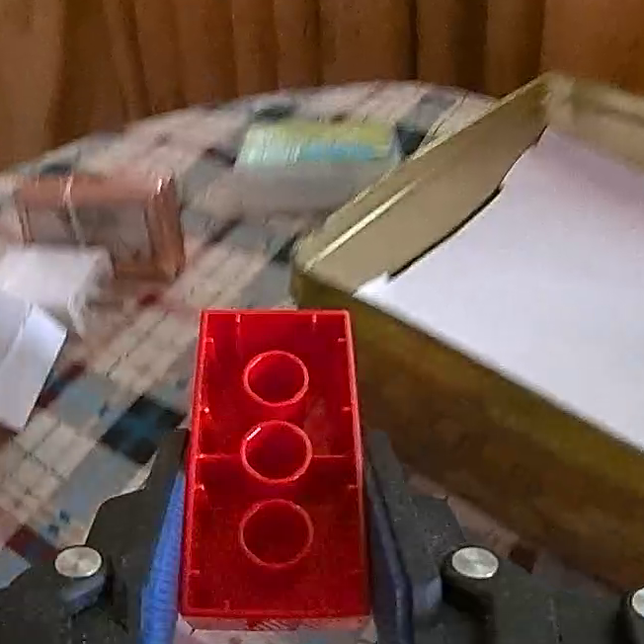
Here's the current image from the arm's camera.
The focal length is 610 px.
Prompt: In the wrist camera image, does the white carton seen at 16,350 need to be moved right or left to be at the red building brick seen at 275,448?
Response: right

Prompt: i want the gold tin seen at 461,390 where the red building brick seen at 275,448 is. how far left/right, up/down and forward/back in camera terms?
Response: left by 44 mm, then down by 6 mm, then back by 25 mm

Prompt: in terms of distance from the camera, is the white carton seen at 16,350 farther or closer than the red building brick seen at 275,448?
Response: farther

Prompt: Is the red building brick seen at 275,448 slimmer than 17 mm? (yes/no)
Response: no

